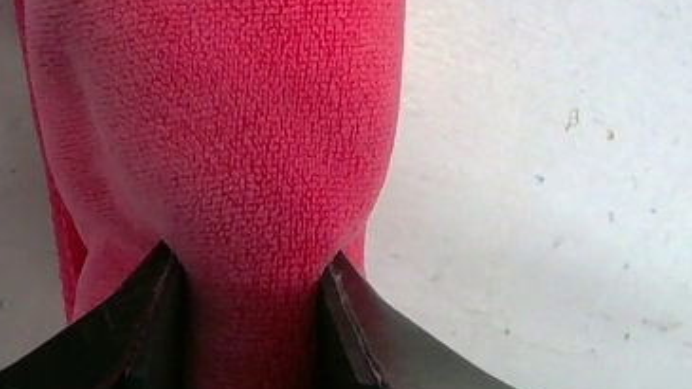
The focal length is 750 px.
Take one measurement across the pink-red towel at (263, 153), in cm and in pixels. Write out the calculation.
Physical size ≈ 6.5 cm
Edges: (42, 146), (389, 158)
Size in the image = √((389 - 42)² + (158 - 146)²) = 347 px
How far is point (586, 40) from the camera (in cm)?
22.2
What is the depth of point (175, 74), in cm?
11.7
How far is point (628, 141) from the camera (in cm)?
23.2
